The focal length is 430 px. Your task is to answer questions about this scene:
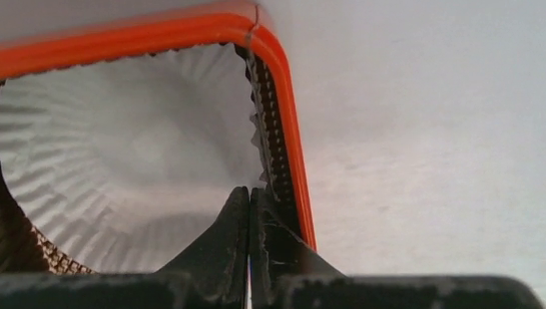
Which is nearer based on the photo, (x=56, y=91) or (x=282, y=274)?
(x=282, y=274)

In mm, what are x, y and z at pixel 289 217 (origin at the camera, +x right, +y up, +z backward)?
(5, -19, -133)

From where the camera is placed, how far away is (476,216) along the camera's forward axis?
0.175 m

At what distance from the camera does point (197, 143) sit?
0.510 feet

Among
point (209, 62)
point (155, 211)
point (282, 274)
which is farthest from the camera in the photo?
point (155, 211)

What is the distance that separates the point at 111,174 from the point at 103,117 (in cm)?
2.3

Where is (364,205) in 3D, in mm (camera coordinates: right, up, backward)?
(35, -20, -170)

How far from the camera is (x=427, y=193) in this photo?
169mm

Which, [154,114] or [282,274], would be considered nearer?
[282,274]

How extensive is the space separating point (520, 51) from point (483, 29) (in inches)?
0.63

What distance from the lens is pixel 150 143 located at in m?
0.155

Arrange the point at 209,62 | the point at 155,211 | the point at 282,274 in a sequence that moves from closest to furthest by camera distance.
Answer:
the point at 282,274, the point at 209,62, the point at 155,211

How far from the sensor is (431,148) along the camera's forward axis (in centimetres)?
16.2

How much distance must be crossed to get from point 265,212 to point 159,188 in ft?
0.201

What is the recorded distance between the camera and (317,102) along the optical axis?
0.501ft

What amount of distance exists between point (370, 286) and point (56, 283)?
24 mm

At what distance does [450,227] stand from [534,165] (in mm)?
39

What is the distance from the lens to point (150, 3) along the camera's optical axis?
0.443ft

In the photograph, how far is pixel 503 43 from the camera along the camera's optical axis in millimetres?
146

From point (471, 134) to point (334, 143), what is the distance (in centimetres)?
5.0

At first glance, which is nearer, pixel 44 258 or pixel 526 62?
pixel 526 62

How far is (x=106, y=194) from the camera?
0.534ft

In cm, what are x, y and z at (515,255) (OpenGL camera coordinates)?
(10.1, -4.2, -18.3)
